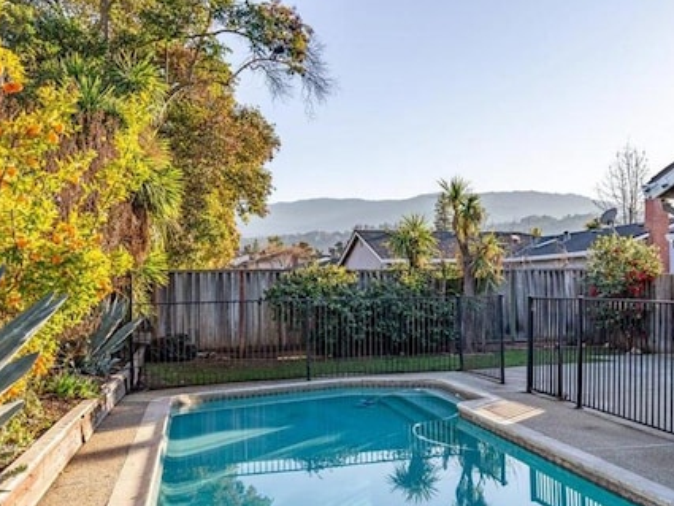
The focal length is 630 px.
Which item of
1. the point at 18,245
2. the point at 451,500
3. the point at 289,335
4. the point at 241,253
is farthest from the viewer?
the point at 241,253

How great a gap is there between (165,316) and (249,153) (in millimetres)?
5109

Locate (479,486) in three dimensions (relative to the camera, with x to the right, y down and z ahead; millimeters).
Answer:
(1627, 2657, 6973)

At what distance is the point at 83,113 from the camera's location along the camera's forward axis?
9.60m

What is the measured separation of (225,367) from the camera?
45.4 ft

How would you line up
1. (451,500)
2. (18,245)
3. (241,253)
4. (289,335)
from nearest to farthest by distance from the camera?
(18,245), (451,500), (289,335), (241,253)

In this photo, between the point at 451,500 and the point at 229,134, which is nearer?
the point at 451,500

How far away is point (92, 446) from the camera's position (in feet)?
24.1

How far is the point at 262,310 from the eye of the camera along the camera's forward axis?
14.8m

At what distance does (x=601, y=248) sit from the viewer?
54.2 feet

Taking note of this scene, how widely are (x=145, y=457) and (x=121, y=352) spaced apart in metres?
5.70

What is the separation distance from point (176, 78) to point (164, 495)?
1227cm

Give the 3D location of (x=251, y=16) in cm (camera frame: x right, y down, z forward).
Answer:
(-201, -562, 1557)

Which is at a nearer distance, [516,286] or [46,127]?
[46,127]

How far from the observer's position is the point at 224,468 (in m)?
7.84

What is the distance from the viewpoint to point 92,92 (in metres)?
9.69

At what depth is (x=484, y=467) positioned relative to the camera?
754cm

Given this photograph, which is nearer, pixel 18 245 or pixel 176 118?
pixel 18 245

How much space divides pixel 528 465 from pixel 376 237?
2110 centimetres

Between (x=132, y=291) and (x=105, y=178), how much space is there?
14.2ft

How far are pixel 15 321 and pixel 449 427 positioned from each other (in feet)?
21.1

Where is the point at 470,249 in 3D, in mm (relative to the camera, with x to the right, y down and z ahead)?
(3231, -70, 15107)

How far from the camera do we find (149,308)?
12.6 metres
